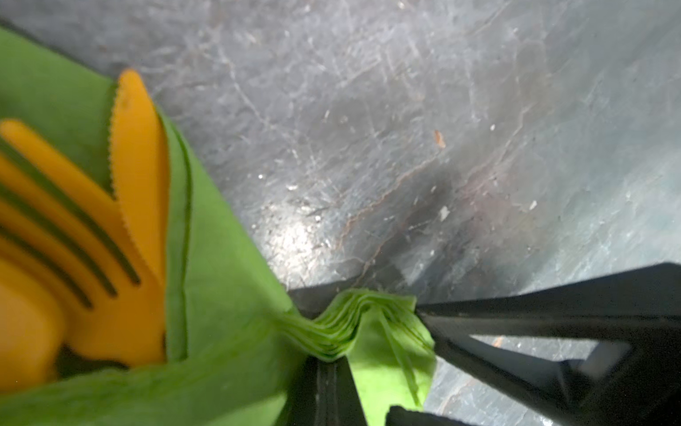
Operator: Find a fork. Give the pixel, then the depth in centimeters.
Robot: x=115, y=323, 5.7 cm
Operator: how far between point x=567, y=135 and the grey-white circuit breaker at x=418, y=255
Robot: No grey-white circuit breaker in view
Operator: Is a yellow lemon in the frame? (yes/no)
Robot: No
